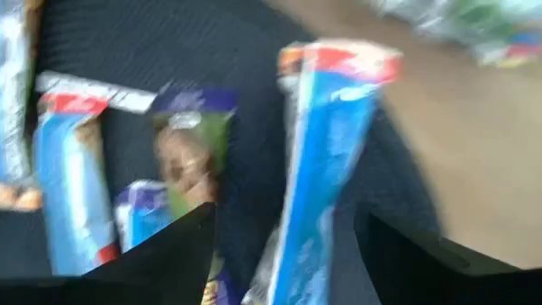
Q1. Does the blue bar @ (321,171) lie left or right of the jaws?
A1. right

